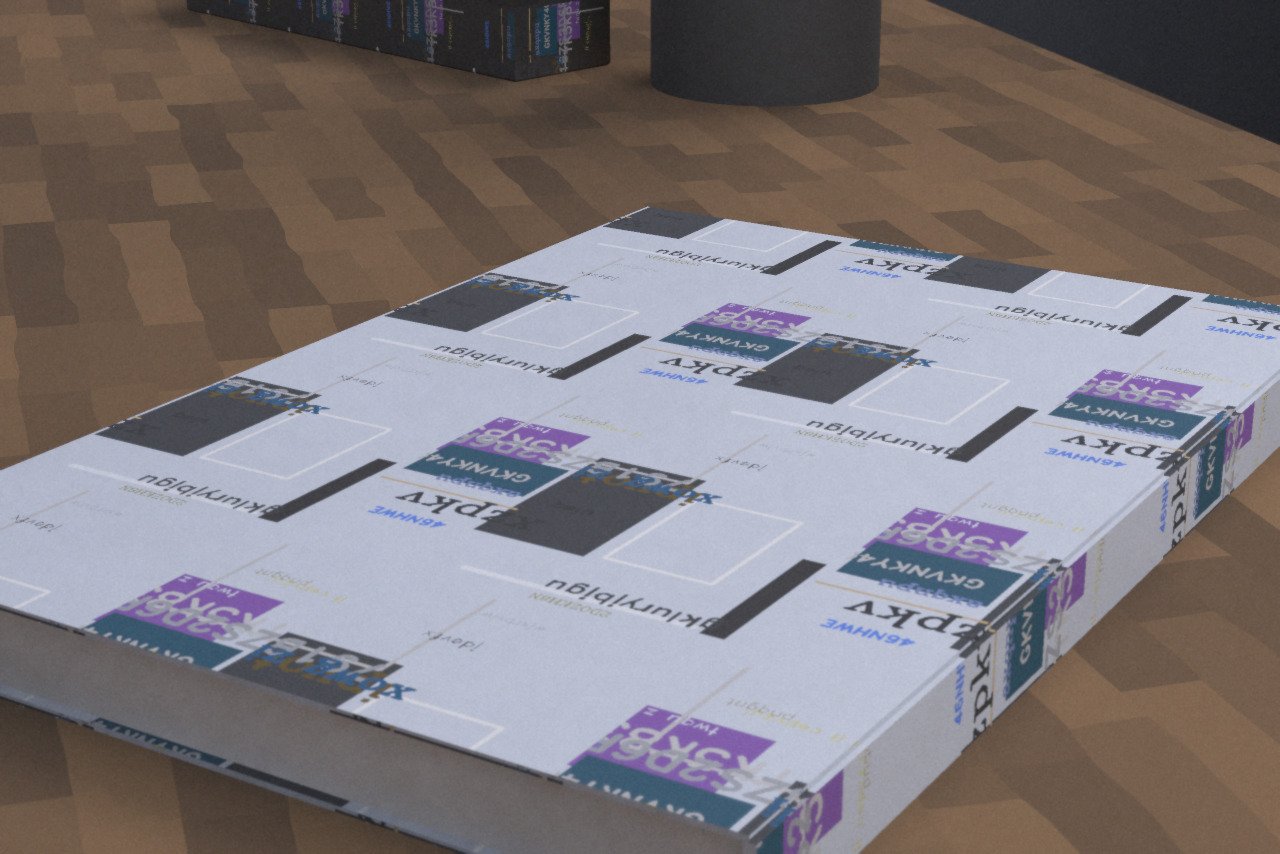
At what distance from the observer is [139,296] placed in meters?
0.535

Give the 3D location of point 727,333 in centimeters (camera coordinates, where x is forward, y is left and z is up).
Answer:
(45.5, -1.7, 1.9)

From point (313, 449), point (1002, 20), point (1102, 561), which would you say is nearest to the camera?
point (1102, 561)

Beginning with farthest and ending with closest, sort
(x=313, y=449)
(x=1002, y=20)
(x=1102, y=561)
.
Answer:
(x=1002, y=20), (x=313, y=449), (x=1102, y=561)

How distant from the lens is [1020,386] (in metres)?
0.424

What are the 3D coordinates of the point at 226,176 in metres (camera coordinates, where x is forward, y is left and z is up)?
(0.644, 0.116, 0.070)

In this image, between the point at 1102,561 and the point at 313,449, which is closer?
the point at 1102,561

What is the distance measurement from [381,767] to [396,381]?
5.31 inches

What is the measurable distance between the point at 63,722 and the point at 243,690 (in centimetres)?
3.6

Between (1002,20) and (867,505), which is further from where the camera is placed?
(1002,20)

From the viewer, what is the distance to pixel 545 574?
0.344 meters

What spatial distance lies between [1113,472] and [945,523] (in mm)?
38

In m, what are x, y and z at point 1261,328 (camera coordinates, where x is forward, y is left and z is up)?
(0.457, -0.124, 0.020)

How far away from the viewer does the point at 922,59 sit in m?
0.802

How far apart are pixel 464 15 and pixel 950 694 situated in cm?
50.3

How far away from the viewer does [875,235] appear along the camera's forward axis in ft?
1.916

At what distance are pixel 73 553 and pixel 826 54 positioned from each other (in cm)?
42.7

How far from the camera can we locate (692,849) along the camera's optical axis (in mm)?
280

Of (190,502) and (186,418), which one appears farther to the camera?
(186,418)

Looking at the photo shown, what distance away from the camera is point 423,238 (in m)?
0.582

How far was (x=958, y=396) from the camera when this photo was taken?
41.9 cm

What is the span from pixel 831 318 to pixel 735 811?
201 mm

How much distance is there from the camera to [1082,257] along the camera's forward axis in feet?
1.851
